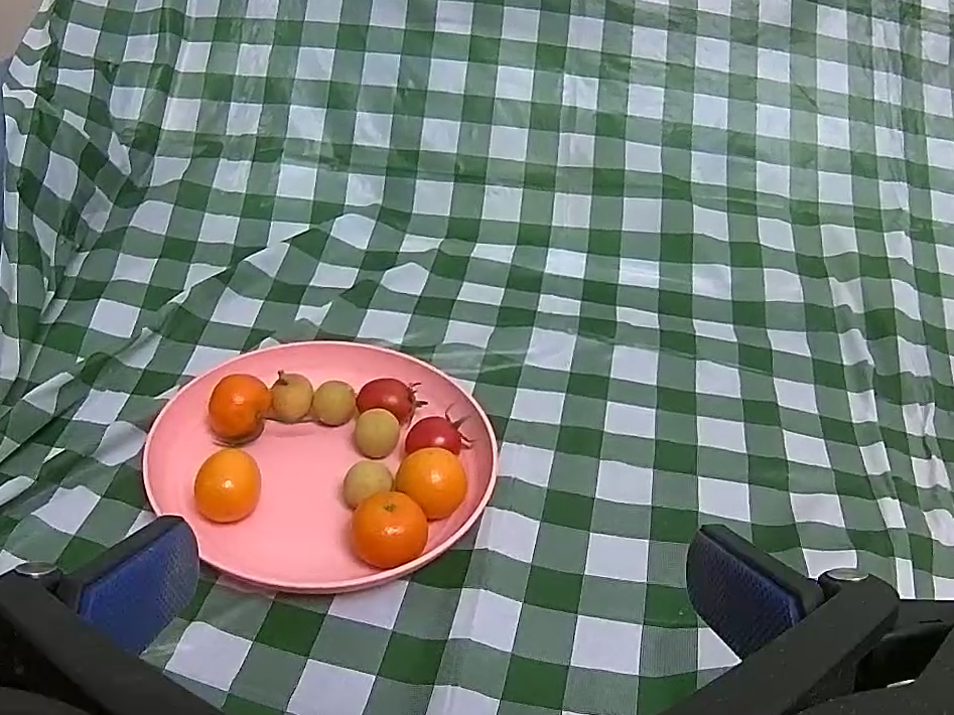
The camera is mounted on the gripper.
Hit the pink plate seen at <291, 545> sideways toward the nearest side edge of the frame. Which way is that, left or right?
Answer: left
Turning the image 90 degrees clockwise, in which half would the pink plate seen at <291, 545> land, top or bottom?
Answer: top
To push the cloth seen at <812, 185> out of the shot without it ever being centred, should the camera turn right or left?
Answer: left
